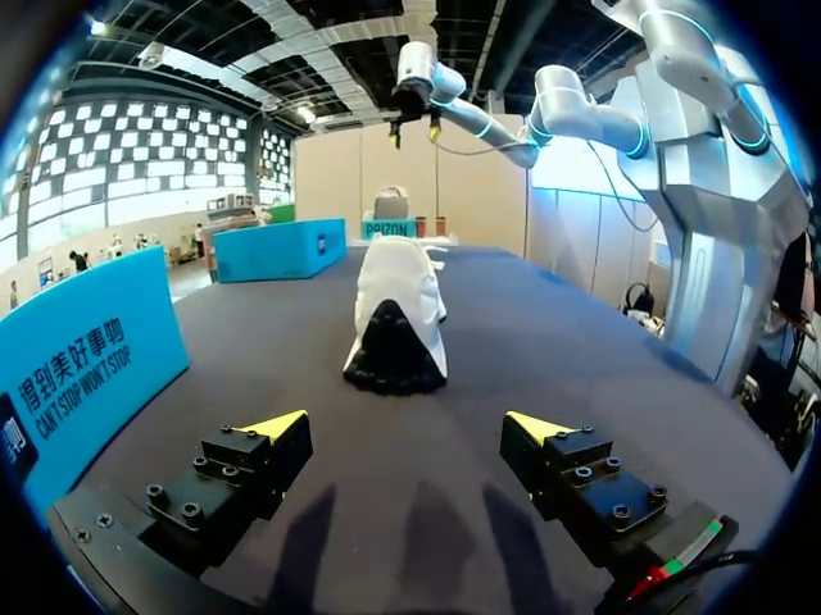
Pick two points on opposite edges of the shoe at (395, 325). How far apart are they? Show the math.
Real span ≈ 12.5 cm
Endpoints: (395, 236), (395, 393)
Apparent span = 393 - 236 = 157 px
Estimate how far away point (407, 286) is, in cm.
19.5
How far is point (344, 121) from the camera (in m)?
6.038
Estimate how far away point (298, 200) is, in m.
2.635
